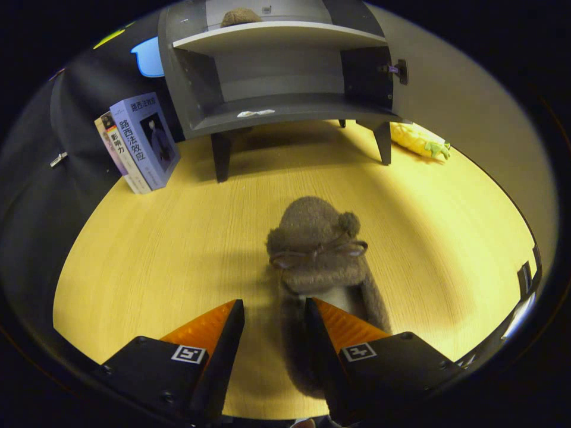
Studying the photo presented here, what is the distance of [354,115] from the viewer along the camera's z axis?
0.813ft

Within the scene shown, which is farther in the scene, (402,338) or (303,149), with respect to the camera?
(303,149)

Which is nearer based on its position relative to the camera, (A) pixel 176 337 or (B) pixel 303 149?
(A) pixel 176 337

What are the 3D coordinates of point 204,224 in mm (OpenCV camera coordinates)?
(-112, 16, 254)

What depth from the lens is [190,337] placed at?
0.080 metres

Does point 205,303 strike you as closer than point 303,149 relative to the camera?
Yes

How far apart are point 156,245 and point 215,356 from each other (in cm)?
22.7

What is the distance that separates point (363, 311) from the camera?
14.3 cm

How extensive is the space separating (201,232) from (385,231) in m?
0.238

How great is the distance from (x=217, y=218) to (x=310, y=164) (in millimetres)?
196

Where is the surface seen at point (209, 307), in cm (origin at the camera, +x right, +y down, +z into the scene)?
(-7.6, 10.8, 16.5)

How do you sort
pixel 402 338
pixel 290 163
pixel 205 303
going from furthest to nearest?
pixel 290 163
pixel 205 303
pixel 402 338

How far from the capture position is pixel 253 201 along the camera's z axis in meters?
0.280

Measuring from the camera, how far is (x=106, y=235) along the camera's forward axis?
257 mm

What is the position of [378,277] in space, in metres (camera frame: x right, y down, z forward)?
(0.098, 0.075, 0.177)

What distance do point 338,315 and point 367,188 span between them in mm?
229

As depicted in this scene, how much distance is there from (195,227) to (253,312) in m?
0.158

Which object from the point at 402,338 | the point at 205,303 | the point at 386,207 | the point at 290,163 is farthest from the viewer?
the point at 290,163

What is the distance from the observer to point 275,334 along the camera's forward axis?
14.3 cm

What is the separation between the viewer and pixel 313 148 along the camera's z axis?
0.390 m

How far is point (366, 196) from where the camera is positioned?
269 millimetres

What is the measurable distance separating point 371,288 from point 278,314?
9.0 centimetres

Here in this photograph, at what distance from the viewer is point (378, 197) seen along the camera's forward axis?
26.5cm
